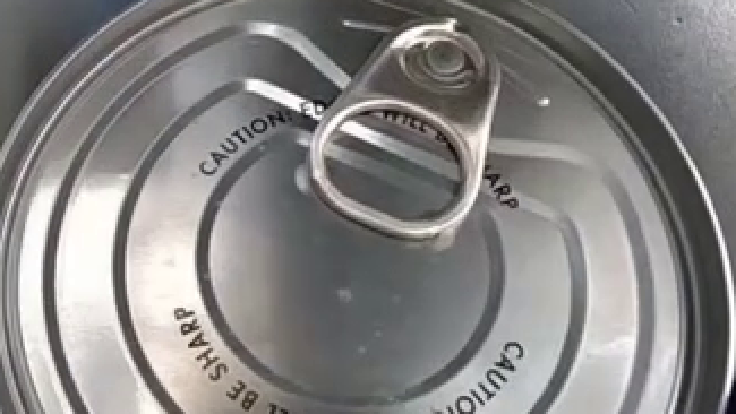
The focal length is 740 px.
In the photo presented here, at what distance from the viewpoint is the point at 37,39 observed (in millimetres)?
128

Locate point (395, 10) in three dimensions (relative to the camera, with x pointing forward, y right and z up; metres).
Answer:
(0.098, 0.003, 0.026)

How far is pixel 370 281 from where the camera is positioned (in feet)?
0.270

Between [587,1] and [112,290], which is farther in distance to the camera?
[587,1]

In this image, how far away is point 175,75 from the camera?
0.291ft

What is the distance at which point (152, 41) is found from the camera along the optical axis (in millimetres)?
90

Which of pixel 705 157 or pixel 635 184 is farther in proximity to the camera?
pixel 705 157

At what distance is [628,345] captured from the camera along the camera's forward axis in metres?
0.083

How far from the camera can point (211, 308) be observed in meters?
0.079

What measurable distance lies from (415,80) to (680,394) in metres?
0.047

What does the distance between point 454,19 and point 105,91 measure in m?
0.046

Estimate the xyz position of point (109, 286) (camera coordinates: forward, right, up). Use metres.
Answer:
(0.078, -0.028, -0.009)

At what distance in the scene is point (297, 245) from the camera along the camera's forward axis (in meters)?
0.084

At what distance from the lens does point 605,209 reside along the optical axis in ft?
0.293

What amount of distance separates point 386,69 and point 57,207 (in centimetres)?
4.2

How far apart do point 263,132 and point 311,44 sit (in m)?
0.014

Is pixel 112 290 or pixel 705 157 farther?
pixel 705 157

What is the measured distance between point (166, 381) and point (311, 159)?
0.098 feet

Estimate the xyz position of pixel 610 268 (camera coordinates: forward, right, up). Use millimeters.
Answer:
(86, 27, -7)

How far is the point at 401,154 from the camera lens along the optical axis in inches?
3.51
